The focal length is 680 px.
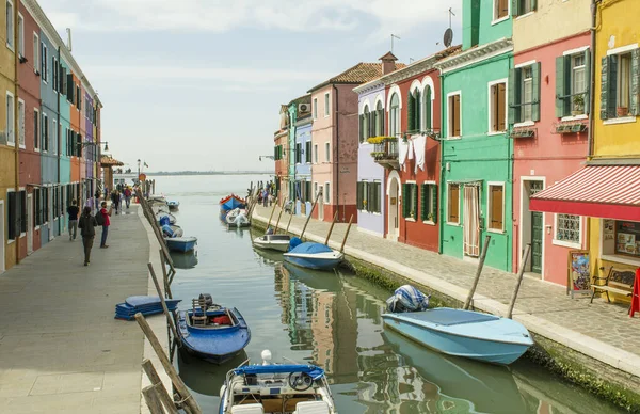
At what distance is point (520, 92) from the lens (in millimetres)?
17750

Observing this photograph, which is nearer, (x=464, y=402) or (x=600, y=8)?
(x=464, y=402)

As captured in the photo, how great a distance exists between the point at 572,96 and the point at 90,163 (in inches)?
1393

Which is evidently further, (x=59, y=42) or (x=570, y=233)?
(x=59, y=42)

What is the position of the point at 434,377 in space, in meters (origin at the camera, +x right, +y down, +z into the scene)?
(2.06, 3.05, 12.20)

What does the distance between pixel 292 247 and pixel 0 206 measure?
37.3 feet

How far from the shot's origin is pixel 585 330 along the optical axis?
37.9 feet

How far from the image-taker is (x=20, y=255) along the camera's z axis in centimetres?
2042

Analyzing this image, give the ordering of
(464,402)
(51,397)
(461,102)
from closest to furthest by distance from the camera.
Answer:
(51,397), (464,402), (461,102)

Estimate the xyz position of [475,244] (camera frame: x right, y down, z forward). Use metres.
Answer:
(4.64, 1.13, 20.31)

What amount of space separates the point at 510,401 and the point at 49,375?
7001 mm

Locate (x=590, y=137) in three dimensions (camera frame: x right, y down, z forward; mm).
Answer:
(5870, -1517, 14758)

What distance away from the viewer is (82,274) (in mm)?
18188

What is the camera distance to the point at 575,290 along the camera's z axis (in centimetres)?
1423

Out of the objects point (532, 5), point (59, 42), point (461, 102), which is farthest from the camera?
point (59, 42)

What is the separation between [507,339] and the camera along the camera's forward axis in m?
11.5

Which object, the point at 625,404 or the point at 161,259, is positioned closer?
the point at 625,404

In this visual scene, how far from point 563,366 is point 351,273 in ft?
41.5

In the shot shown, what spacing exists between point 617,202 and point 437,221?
1087 centimetres

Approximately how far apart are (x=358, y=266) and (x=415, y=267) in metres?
3.23

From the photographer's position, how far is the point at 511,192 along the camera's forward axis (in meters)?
18.2

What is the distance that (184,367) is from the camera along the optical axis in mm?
12562

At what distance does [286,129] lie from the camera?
52.0m
